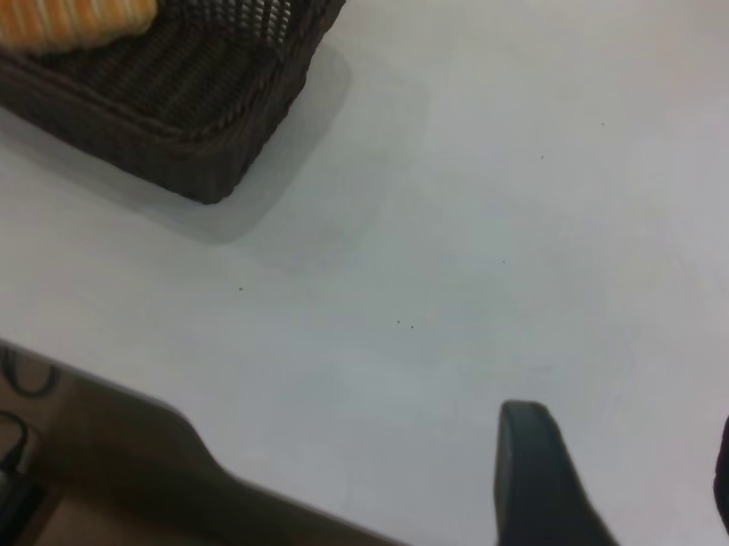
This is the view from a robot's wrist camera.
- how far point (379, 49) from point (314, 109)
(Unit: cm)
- 8.0 cm
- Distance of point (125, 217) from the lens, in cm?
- 46.7 cm
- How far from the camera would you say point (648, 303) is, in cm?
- 46.4 cm
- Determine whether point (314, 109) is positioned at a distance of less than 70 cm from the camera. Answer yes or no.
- Yes
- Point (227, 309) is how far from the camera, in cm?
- 44.2 cm
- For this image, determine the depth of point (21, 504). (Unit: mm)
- 1101 mm
